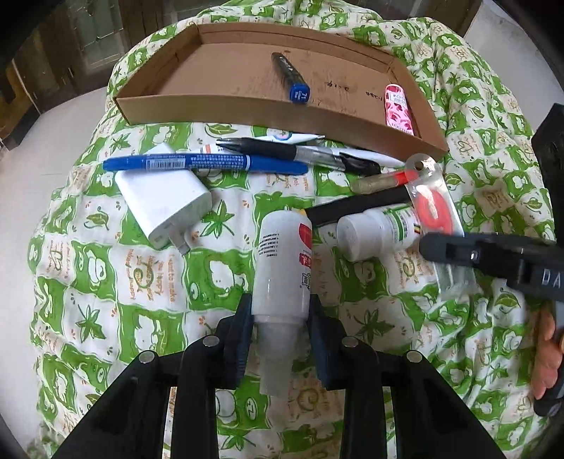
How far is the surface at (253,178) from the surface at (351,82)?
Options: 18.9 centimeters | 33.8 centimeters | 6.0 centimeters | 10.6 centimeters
18.9 centimeters
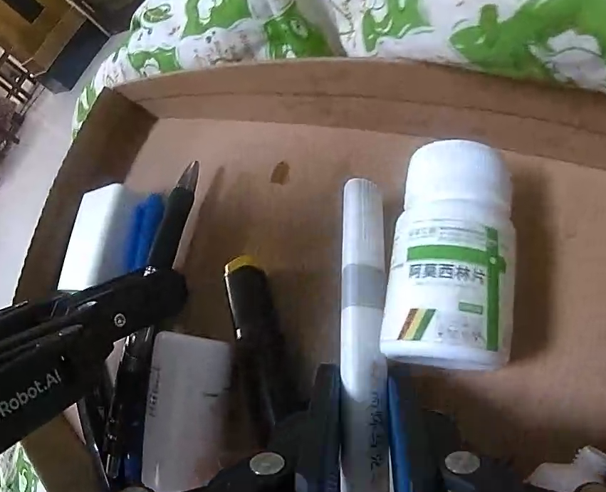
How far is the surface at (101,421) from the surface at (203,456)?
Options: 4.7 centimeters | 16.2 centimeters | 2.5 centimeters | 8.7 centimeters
8.7 centimeters
